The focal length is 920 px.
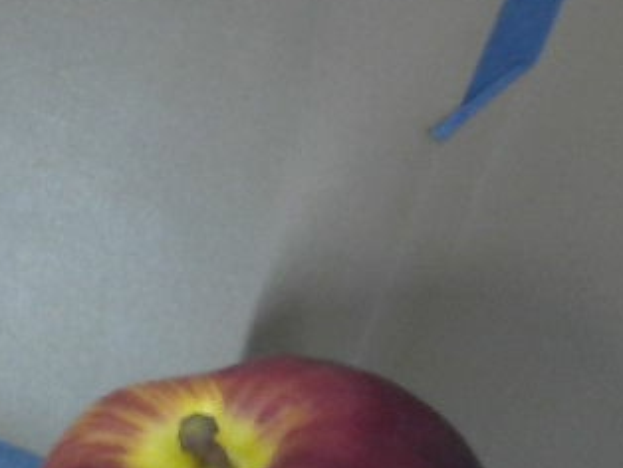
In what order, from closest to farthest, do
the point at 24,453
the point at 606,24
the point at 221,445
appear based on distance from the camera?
1. the point at 221,445
2. the point at 606,24
3. the point at 24,453

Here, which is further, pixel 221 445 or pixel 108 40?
pixel 108 40

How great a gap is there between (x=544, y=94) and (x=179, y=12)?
0.231ft

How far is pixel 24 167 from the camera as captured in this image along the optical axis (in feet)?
0.620

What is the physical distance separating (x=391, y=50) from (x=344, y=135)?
1.8 cm

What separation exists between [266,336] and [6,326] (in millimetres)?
57

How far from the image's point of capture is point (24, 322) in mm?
195

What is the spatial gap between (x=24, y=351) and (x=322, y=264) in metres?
0.068

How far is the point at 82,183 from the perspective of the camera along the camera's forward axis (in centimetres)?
18.9

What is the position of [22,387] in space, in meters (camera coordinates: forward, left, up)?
(0.198, 0.064, -0.034)

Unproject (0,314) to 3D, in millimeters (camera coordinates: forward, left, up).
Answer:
(195, 68, -17)

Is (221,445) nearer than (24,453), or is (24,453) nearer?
(221,445)

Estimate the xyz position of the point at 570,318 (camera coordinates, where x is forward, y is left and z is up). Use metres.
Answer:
(0.187, -0.050, -0.017)

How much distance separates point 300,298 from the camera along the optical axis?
0.190 meters

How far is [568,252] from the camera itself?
185 mm

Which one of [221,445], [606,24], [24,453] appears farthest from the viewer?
[24,453]

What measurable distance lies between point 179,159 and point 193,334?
1.45 inches

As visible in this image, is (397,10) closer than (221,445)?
No

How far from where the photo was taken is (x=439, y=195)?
184 mm

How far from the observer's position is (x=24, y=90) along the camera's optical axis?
0.611 ft

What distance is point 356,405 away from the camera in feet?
0.443

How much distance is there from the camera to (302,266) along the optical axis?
0.189 metres

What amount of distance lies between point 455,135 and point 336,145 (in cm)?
2.2
